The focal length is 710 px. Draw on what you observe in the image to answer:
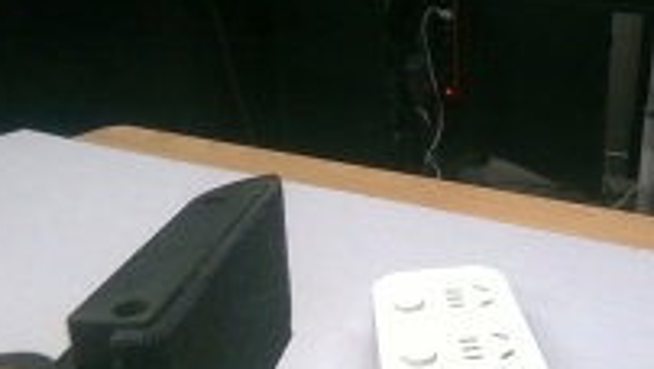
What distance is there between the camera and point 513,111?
224.6 centimetres

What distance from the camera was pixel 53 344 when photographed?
0.391 metres

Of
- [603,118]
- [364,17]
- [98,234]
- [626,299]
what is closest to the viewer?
[626,299]

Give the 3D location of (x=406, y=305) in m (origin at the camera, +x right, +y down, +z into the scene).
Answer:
(0.038, 0.057, 0.332)

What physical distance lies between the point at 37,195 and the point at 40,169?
0.068 metres

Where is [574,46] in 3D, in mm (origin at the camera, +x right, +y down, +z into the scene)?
(745, -416, 2021)

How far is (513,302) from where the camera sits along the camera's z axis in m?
0.325

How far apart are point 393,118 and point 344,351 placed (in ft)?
5.287

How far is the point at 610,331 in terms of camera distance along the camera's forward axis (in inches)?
13.75

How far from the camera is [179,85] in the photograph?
167.3 centimetres

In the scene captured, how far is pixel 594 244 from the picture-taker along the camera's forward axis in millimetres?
444

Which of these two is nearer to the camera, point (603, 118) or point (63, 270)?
point (63, 270)

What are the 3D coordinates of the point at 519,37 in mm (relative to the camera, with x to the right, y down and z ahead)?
(609, -466, 2150)

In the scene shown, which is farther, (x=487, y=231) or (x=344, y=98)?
(x=344, y=98)

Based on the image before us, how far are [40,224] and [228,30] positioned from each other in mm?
1255

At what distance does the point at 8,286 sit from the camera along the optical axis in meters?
0.454

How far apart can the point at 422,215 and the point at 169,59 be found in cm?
125.6

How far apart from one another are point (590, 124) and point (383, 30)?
740 millimetres

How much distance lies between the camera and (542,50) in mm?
2104

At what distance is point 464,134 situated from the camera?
2.378m

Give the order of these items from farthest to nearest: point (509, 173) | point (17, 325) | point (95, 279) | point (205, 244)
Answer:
point (509, 173)
point (95, 279)
point (17, 325)
point (205, 244)

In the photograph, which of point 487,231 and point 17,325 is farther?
point 487,231

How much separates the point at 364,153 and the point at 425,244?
143.0cm
